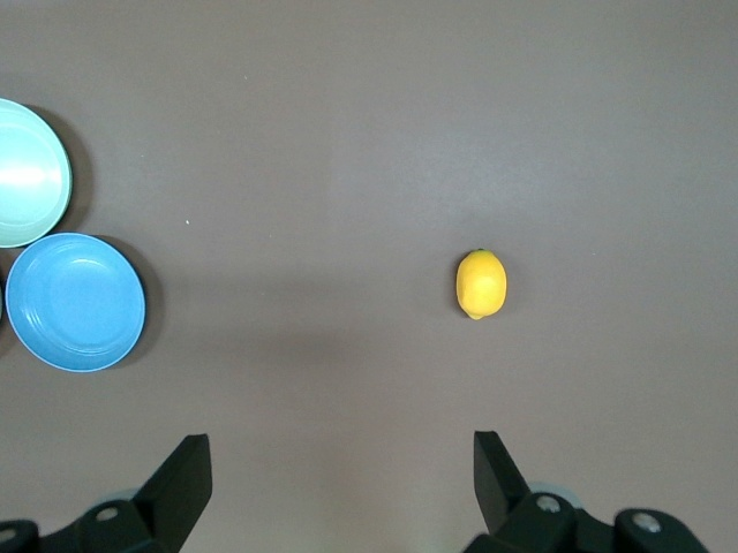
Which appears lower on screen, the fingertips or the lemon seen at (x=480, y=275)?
The fingertips.

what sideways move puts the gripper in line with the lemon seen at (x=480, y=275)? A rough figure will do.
Right: 15 cm.

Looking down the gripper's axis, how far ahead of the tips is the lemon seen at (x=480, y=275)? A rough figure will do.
40 cm.

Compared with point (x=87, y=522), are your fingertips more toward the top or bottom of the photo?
Top.

